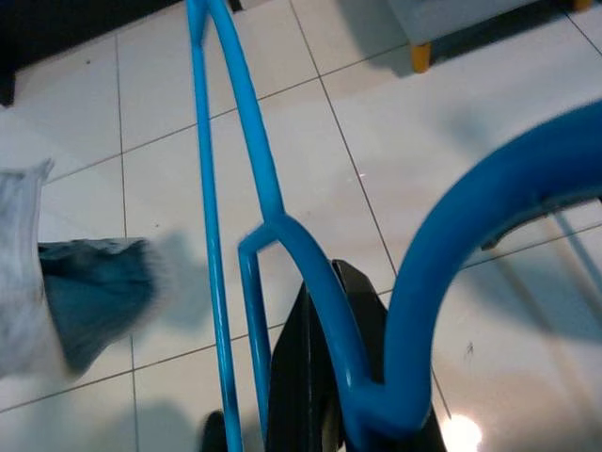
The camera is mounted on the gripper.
The camera sees the point at <466, 427> at a depth of 66 centimeters.
The camera sees the point at <124, 150> at a depth of 113 centimeters.
The camera sees the point at <312, 43> at a depth of 112 centimeters.
The camera sees the point at <360, 230> at a depth of 85 centimeters.
The camera sees the point at <277, 366> at a depth of 7 centimeters.
The camera sees the point at <361, 231> at a depth of 85 centimeters.
Straight-line distance, the point at <124, 150> to the point at <360, 230>: 75 centimeters.
